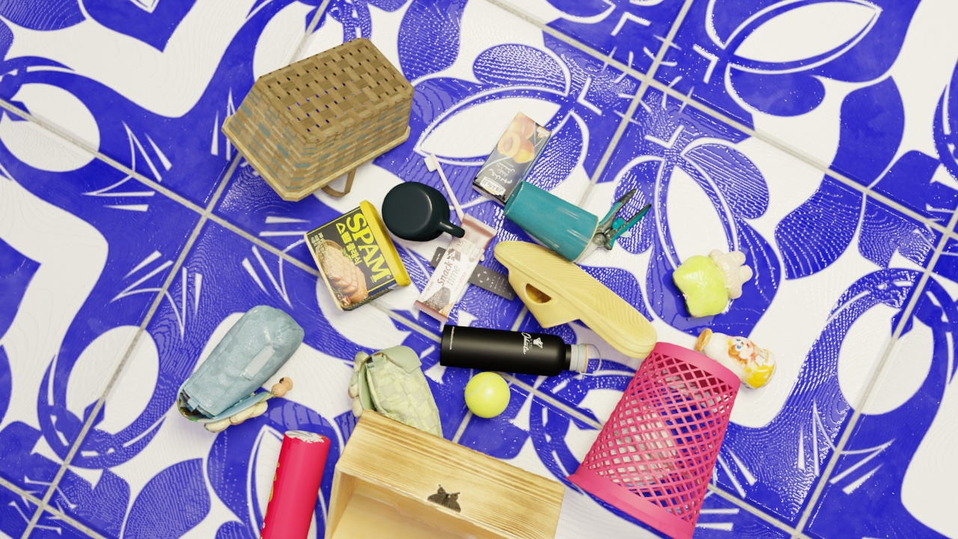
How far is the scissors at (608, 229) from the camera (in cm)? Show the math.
Opposite edges: (636, 188), (575, 261)
Real size across the view ≈ 14.1 cm
Size in the image = √((636 − 575)² + (261 − 188)²) = 95 px
Focal length ≈ 690 px
Distance = focal length × real size ÷ size in the image = 690 × 14.1 ÷ 95 = 102.4 cm
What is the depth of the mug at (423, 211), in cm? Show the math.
Opposite edges: (388, 230), (464, 230)
Real size across the view ≈ 11.0 cm
Size in the image = 464 − 388 = 76 px
Distance = focal length × real size ÷ size in the image = 690 × 11.0 ÷ 76 = 99.9 cm
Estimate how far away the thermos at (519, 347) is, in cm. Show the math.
Opposite edges: (440, 345), (599, 360)
Real size across the view ≈ 23.3 cm
Size in the image = √((599 − 440)² + (360 − 345)²) = 160 px
Distance = focal length × real size ÷ size in the image = 690 × 23.3 ÷ 160 = 100.5 cm
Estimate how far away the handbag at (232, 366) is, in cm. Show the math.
Opposite edges: (285, 312), (192, 421)
Real size across the view ≈ 20.5 cm
Size in the image = √((285 − 192)² + (421 − 312)²) = 143 px
Distance = focal length × real size ÷ size in the image = 690 × 20.5 ÷ 143 = 98.9 cm
